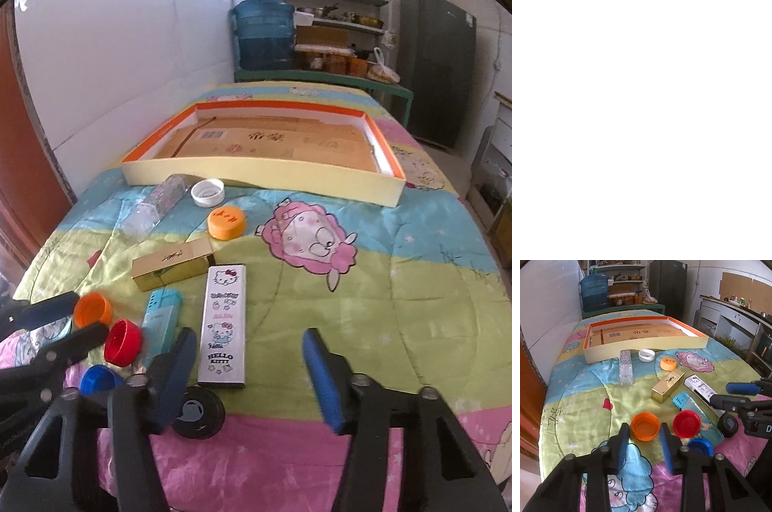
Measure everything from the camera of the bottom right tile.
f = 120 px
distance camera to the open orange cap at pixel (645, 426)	4.7 inches
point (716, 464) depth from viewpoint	2.1 inches
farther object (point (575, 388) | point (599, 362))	point (599, 362)
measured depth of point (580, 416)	5.1 inches
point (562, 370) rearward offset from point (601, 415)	2.7 inches
